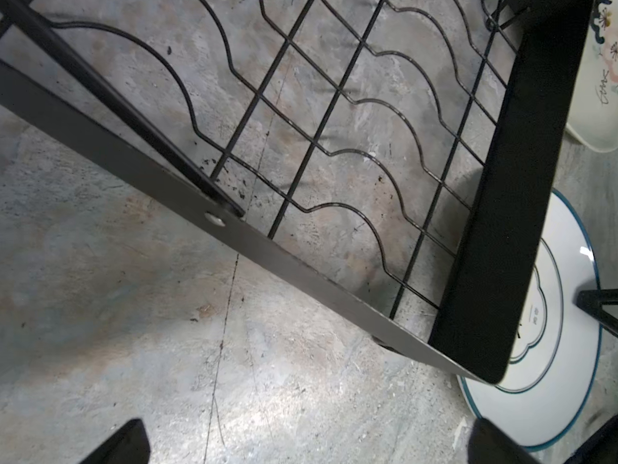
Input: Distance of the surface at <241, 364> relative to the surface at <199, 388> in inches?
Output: Best guess: 0.9 inches.
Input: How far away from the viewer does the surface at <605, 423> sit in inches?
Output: About 13.6 inches from the camera.
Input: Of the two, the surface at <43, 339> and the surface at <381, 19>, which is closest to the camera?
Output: That's the surface at <43, 339>.
